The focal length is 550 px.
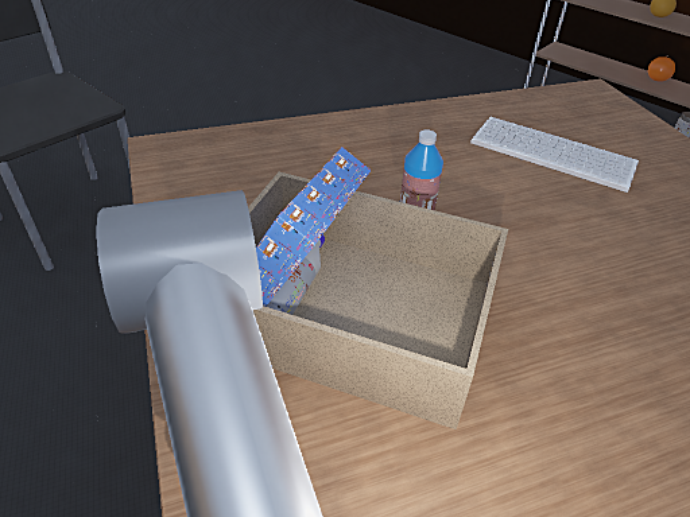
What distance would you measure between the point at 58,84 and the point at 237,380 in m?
1.99

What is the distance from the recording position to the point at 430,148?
963 mm

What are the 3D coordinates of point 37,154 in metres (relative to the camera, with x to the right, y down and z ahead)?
(-1.337, -0.454, 2.429)

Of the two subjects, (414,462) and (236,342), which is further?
(414,462)

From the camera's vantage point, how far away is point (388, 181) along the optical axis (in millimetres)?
1157

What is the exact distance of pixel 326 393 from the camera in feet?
2.53

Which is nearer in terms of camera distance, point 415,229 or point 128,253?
point 128,253

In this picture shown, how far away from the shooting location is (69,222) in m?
2.10

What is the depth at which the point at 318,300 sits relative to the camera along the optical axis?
0.90m

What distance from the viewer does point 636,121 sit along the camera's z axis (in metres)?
1.39

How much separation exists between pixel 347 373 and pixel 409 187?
40.6 cm

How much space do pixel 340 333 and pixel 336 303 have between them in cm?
19.6

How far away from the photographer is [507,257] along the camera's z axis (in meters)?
0.99

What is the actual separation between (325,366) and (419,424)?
5.86 inches

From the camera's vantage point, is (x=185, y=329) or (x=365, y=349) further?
(x=365, y=349)

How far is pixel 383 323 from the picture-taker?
0.86 m

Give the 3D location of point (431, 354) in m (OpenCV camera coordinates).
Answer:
(0.131, 0.145, 0.822)
